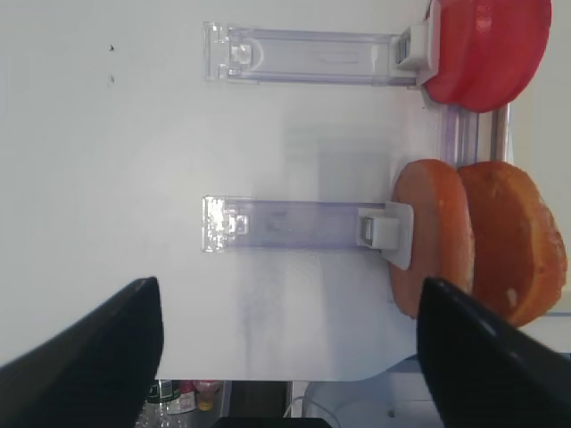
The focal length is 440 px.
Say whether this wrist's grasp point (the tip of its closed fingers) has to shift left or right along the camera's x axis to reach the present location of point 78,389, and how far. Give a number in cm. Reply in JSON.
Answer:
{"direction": "left", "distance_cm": 3.7}

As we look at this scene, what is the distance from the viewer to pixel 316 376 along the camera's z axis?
31.5 cm

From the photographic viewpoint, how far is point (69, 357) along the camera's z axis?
0.08 m

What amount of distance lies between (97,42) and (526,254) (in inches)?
11.47

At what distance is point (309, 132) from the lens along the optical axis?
307mm

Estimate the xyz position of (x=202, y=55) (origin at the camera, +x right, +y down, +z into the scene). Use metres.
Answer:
(-0.058, -0.094, 0.300)

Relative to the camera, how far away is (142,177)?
0.30 metres

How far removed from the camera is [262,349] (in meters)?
0.31

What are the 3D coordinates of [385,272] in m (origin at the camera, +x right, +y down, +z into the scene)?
(0.071, 0.056, 0.314)

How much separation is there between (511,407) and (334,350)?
0.833ft

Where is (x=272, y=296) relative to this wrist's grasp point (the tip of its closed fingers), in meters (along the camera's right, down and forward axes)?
(-0.011, 0.045, 0.190)

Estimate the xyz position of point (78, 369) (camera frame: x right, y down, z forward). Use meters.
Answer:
(-0.036, 0.030, 0.076)

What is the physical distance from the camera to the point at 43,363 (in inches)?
3.02

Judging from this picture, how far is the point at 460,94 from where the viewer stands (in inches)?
10.07

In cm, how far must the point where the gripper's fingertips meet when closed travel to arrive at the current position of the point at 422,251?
14.1

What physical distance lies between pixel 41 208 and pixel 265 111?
0.543 ft

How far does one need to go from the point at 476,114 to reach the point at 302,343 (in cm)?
20.5

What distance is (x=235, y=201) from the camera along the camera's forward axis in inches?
12.04

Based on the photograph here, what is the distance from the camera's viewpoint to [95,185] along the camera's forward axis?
0.30 metres

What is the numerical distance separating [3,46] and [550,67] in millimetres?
377

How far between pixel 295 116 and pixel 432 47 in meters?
0.10

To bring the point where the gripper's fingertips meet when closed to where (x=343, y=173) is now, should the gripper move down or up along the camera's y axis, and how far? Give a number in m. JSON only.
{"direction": "up", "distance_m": 0.042}
